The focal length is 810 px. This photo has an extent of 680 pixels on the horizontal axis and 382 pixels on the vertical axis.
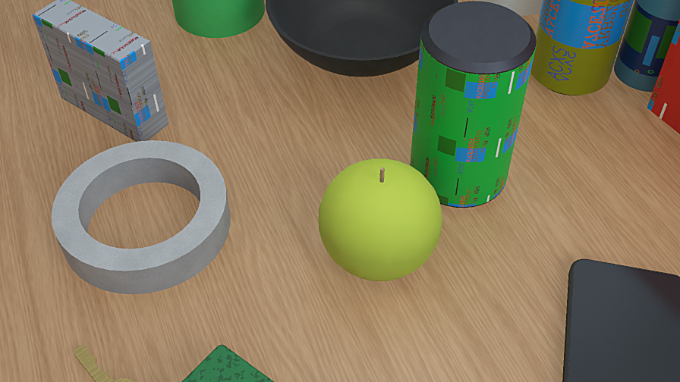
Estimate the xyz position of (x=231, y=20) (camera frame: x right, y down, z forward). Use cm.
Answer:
(-8.7, -13.7, 64.8)

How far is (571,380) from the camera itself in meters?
0.441

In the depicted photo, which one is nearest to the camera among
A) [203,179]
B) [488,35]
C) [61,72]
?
[488,35]

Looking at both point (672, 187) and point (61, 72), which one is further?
point (61, 72)

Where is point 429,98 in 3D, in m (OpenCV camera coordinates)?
(0.053, -0.055, 0.478)

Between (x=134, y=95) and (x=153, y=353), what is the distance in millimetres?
180

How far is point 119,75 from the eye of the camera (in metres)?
0.530

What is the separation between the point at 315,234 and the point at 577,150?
0.649 ft

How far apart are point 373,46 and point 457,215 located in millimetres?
180

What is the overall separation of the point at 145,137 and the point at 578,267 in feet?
1.007

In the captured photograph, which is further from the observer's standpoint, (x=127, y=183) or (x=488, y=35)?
(x=127, y=183)

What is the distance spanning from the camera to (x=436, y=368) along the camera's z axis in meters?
0.456

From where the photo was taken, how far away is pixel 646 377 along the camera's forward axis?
443mm

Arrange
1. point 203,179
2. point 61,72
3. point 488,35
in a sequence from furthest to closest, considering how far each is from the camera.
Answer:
point 61,72, point 203,179, point 488,35

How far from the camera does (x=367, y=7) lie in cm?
67.2

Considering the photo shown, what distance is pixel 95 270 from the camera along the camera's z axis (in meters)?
0.479

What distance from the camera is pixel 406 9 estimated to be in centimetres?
66.1

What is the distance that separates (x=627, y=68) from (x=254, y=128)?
0.927 ft

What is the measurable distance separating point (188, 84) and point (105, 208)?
0.429 feet

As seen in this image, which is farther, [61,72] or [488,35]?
[61,72]

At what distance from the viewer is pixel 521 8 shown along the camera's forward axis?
0.670 metres

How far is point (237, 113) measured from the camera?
598mm

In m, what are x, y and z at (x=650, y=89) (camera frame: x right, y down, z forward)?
(0.234, -0.077, 0.609)
